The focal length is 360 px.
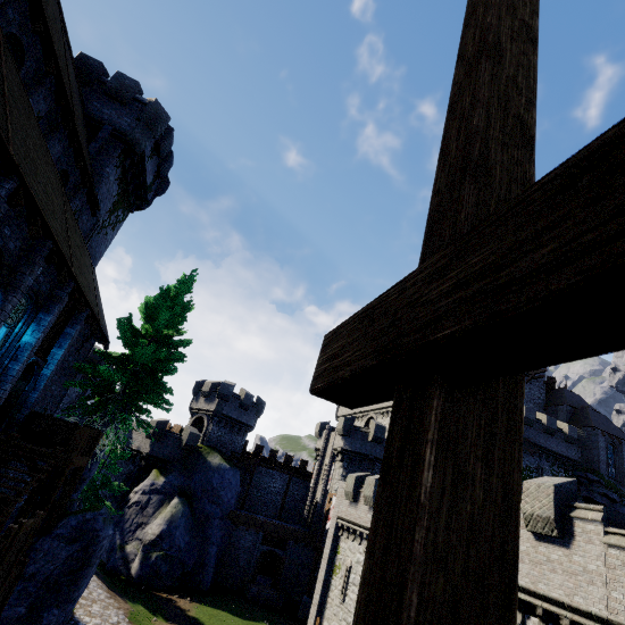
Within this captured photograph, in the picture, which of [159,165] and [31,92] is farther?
[159,165]

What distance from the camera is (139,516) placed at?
29.5 meters

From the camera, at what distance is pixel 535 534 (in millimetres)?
14080

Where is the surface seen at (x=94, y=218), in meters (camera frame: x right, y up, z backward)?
(-12.96, 5.52, -21.55)

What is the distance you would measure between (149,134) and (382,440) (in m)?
32.6

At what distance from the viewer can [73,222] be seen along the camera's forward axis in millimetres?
15390

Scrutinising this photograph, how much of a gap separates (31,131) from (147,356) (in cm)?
1078

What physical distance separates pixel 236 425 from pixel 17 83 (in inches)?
1412

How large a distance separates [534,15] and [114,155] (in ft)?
80.6

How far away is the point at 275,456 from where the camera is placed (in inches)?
1719

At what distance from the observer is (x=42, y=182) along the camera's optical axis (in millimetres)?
10772

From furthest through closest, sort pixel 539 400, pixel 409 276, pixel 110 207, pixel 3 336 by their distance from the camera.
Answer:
pixel 539 400 → pixel 110 207 → pixel 3 336 → pixel 409 276

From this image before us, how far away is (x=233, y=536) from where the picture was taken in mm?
32236

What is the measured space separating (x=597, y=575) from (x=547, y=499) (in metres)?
2.50

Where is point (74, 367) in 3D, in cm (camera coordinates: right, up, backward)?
(-1265, -296, -1892)

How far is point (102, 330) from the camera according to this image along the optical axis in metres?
19.2

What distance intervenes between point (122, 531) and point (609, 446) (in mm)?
51891

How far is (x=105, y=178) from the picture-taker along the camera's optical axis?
2100cm

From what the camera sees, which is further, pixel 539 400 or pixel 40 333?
pixel 539 400

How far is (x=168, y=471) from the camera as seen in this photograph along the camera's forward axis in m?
33.2

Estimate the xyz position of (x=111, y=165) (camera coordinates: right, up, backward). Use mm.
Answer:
(-11787, 8579, -21394)

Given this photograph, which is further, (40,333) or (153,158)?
(153,158)

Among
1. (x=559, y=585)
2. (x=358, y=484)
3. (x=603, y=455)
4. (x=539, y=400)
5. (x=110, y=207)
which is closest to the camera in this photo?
(x=559, y=585)
